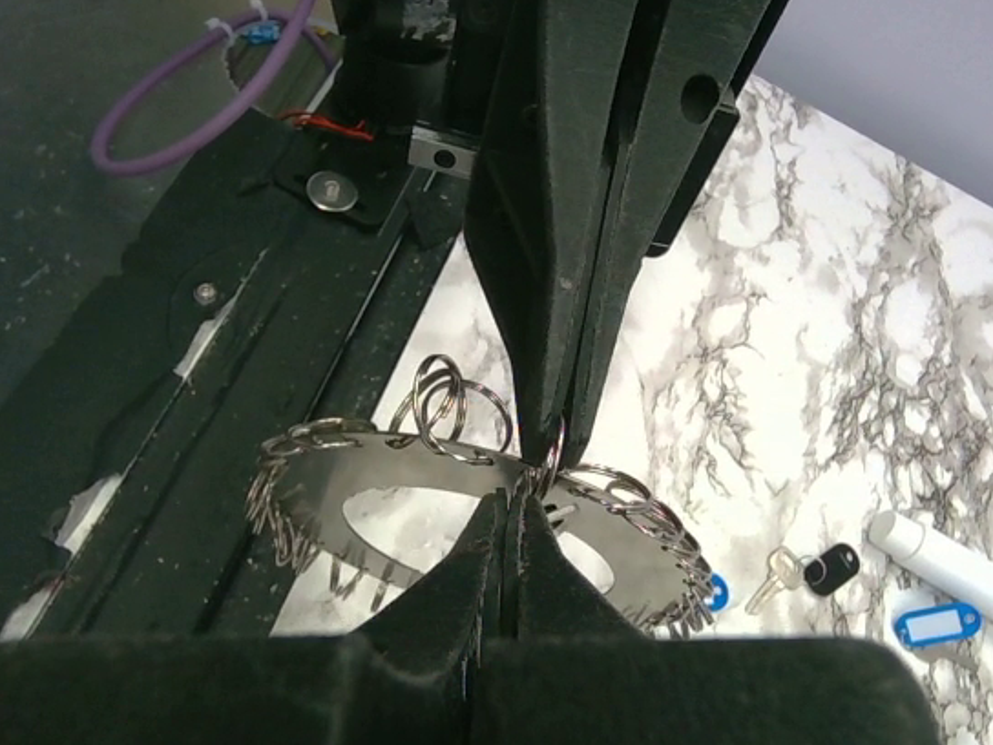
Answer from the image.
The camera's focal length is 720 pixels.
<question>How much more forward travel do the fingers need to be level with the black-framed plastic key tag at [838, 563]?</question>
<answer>approx. 13.6 cm</answer>
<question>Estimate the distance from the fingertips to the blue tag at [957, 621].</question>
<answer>approx. 40.2 cm</answer>
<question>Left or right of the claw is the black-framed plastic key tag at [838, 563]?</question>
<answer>right</answer>
